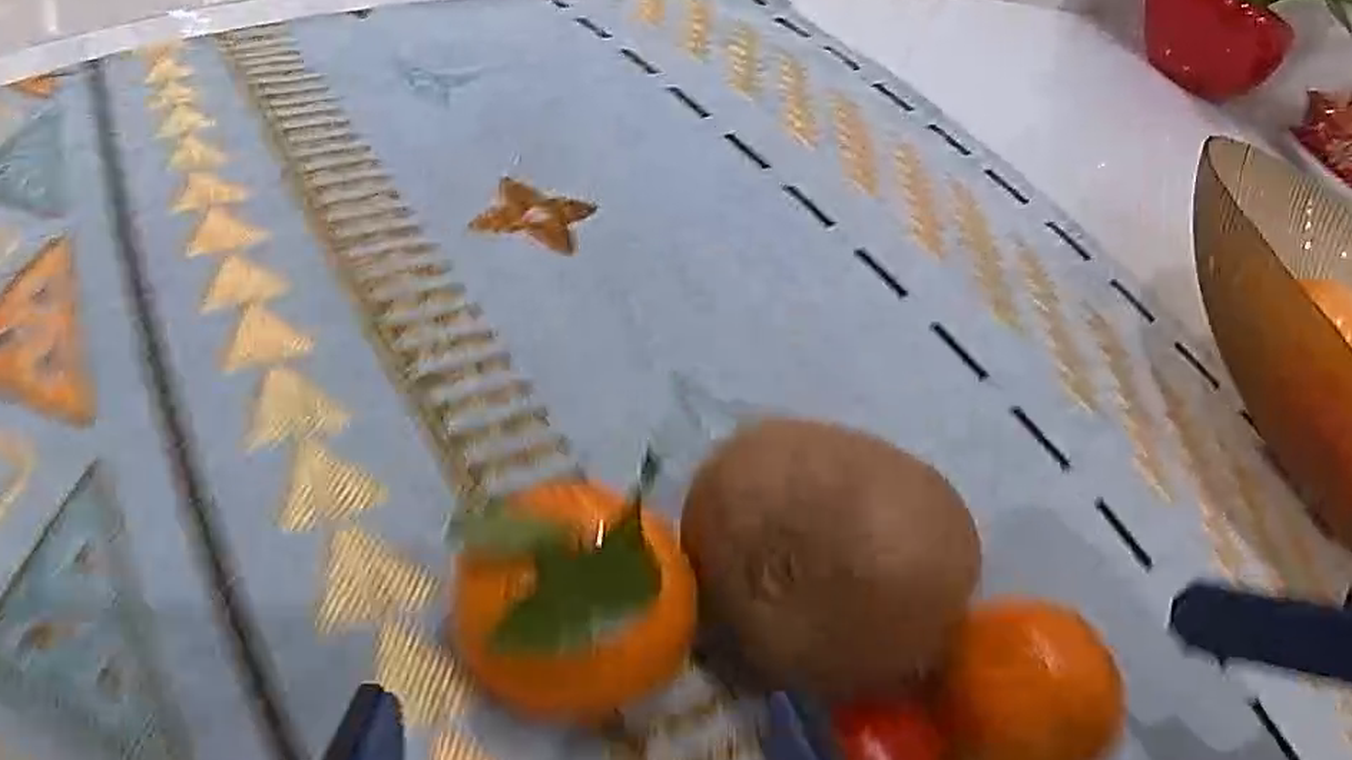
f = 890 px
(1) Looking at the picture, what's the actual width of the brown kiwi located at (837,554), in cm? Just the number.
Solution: 5.6
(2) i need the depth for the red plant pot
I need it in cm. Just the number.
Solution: 55.6
